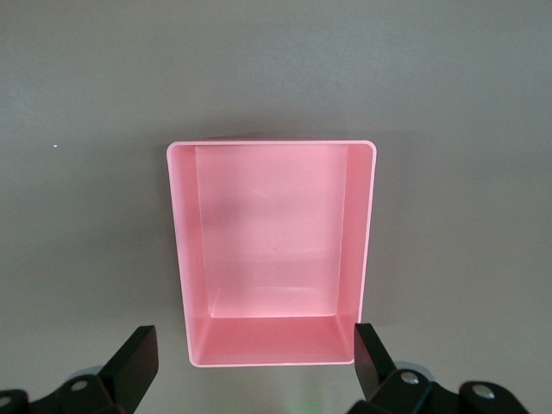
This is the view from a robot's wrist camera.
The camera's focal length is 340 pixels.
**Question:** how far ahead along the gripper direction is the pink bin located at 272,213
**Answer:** 350 mm or so.

